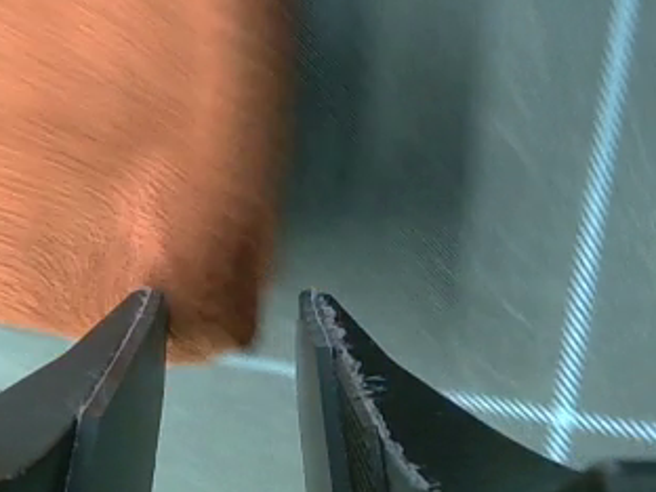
range to the surface at (x=11, y=312) = 182 mm
measured depth of the surface at (x=423, y=200) = 157 mm
Euclidean distance the surface at (x=11, y=312) to the surface at (x=423, y=200) = 96 mm
depth of the surface at (x=249, y=472) = 187 mm
distance from the surface at (x=249, y=472) to the surface at (x=131, y=5) = 105 mm
distance camera to the surface at (x=398, y=282) = 164 mm
camera range to the surface at (x=379, y=165) = 157 mm
